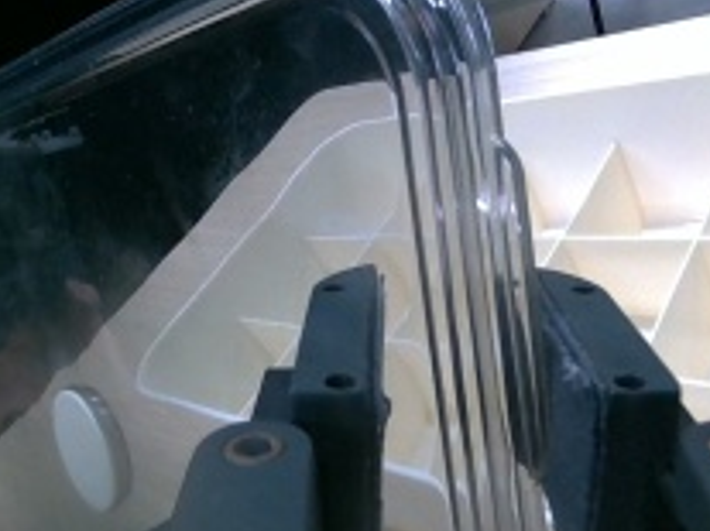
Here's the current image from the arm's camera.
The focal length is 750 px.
Between the point at [94, 364] and the point at [461, 450], the nearer to the camera turns out to be the point at [461, 450].
In this image, the depth of the point at [180, 265] is roughly 20.8cm.
The camera is separated from the point at [286, 121] by 16.5cm.
The distance of the point at [440, 344] from the point at [660, 214] is about 28.4cm.
The point at [660, 214] appears at a camera distance of 34.2cm.
Of the point at [440, 344] and the point at [324, 59], the shallower in depth is the point at [440, 344].
